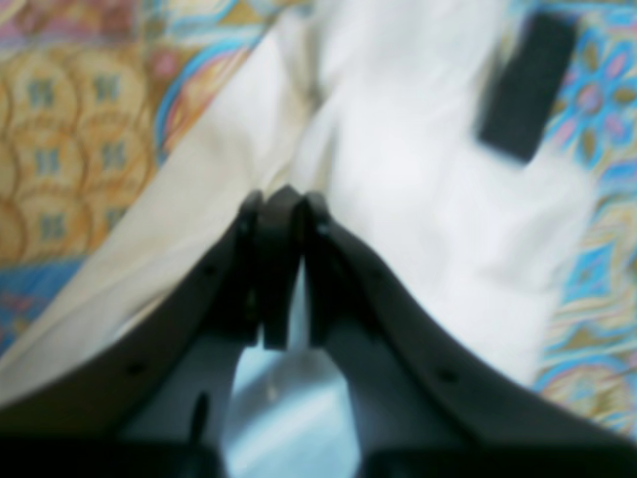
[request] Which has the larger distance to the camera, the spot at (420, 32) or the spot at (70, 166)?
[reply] The spot at (420, 32) is farther.
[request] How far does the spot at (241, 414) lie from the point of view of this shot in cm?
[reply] Somewhere near 17.6 centimeters.
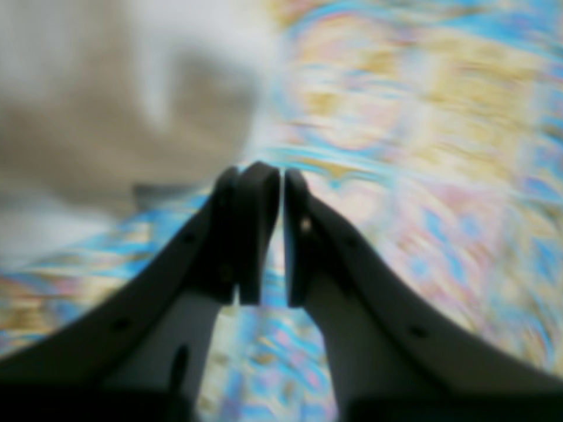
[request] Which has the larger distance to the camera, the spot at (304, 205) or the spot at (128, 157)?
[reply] The spot at (128, 157) is farther.
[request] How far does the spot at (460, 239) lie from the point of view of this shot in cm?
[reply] Somewhere near 23.5 centimeters.
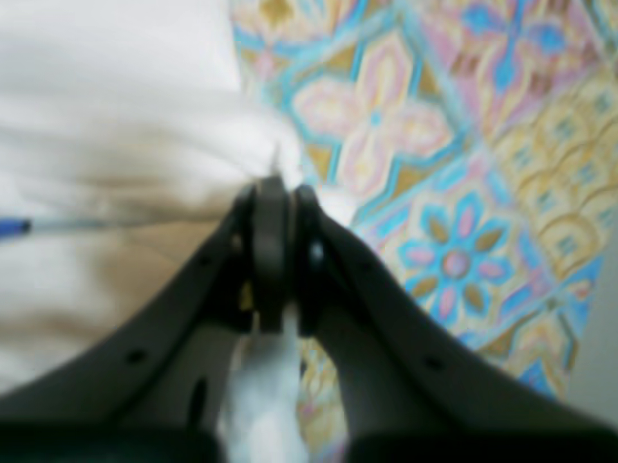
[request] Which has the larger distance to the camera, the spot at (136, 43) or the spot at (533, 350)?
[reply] The spot at (533, 350) is farther.
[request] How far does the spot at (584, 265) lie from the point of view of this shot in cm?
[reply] Somewhere near 21.2 centimeters.
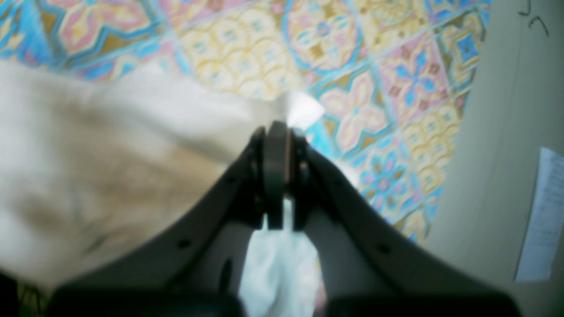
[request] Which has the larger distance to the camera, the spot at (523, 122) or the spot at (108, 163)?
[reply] The spot at (523, 122) is farther.
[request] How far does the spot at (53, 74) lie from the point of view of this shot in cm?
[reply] Somewhere near 16.1 centimeters.
